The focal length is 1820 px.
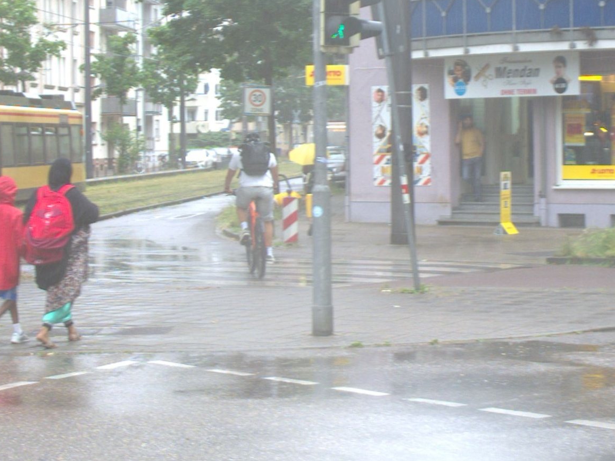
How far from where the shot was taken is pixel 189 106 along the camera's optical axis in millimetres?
15114

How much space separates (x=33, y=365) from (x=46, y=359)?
0.58 ft

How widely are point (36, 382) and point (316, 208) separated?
713 inches

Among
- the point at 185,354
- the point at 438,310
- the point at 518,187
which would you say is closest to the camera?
the point at 185,354

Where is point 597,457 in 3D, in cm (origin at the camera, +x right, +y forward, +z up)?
(145, 924, -113)

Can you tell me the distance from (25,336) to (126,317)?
5.70 feet

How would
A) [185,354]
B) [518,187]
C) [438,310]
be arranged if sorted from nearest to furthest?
[185,354] < [438,310] < [518,187]

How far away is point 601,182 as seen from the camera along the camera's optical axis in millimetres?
34417

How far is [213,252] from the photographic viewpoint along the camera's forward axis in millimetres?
15200

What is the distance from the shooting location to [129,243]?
49.3 ft

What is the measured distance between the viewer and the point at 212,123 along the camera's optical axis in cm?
1512

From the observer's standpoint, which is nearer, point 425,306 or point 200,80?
point 200,80

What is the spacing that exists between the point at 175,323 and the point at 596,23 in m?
18.2

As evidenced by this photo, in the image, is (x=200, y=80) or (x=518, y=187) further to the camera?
(x=518, y=187)

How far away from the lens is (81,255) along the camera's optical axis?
14746 mm

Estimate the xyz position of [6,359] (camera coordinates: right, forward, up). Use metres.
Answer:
(-2.39, 14.42, -1.02)

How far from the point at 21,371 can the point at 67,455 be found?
230 inches

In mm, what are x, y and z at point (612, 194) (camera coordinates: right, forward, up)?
(5669, 34152, 673)

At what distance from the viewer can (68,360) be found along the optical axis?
48.8 ft

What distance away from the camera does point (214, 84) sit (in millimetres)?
15169

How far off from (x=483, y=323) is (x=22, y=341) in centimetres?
408

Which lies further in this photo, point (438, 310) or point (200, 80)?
point (438, 310)

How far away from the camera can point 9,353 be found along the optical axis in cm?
1446
